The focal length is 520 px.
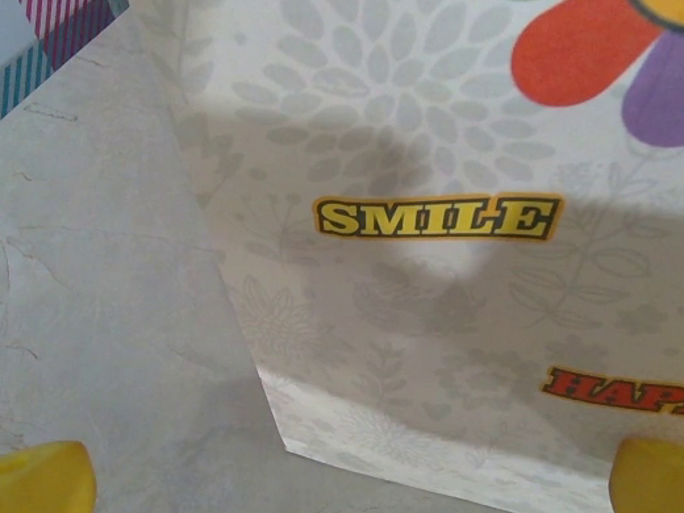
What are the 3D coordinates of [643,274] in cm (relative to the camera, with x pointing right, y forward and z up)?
(3.8, 6.5, -0.2)

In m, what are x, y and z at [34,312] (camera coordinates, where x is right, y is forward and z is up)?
(-0.122, 0.205, -0.022)

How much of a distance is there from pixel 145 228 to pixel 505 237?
7.85 inches

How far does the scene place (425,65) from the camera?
0.053 meters

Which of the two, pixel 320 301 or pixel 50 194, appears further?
pixel 50 194

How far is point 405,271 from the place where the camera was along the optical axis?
7.8 cm

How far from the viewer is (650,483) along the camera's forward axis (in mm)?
81

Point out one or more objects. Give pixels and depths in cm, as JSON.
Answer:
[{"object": "bag", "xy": [459, 221], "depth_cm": 6.7}]

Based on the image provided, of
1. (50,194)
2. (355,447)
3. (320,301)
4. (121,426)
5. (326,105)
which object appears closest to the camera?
(326,105)

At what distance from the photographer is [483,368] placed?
8.9 cm

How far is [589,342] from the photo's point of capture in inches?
3.00

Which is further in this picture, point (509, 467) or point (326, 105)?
point (509, 467)

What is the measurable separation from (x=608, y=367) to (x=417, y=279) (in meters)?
0.033

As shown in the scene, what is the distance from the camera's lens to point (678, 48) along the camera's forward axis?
4.6 cm

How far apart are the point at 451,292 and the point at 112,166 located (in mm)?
233

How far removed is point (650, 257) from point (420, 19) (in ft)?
0.132

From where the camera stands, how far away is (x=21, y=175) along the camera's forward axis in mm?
261

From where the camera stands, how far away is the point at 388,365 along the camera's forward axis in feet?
0.322
